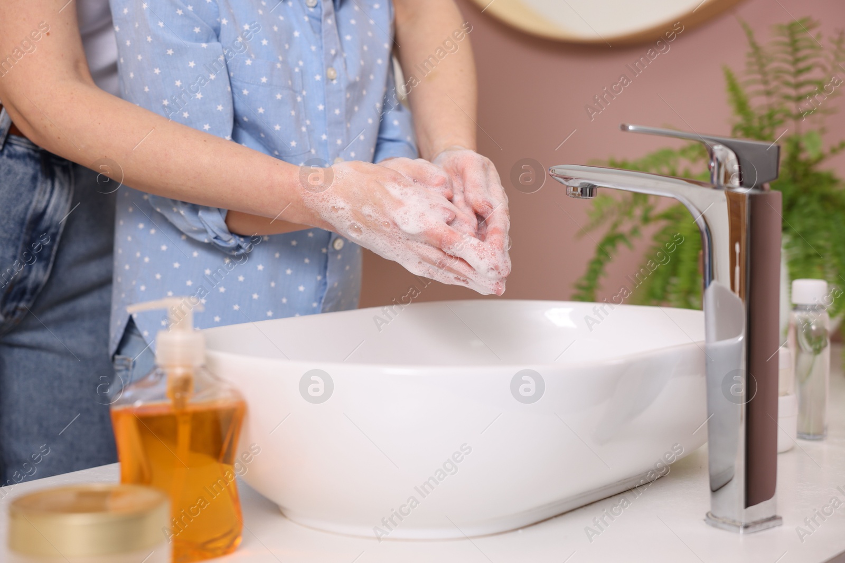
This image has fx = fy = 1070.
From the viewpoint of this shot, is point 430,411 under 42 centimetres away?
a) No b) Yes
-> a
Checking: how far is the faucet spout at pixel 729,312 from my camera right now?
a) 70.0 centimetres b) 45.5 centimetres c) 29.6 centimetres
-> a
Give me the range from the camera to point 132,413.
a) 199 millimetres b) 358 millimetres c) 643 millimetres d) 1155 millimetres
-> c
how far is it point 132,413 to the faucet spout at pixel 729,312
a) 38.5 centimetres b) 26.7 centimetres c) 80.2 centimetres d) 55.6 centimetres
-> a
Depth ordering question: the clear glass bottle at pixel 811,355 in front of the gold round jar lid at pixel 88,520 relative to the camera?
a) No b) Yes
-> a
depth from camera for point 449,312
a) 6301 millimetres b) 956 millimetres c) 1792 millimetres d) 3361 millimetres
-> b
